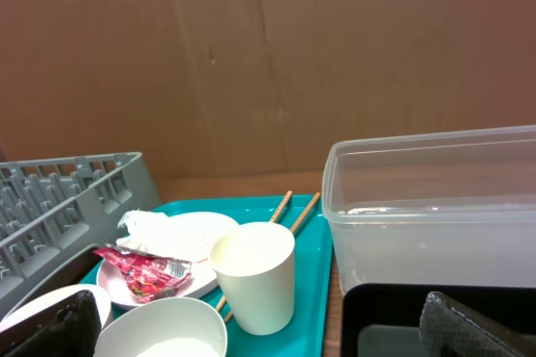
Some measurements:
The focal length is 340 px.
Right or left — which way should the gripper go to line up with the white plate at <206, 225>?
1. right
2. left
2
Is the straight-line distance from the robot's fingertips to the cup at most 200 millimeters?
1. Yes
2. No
2
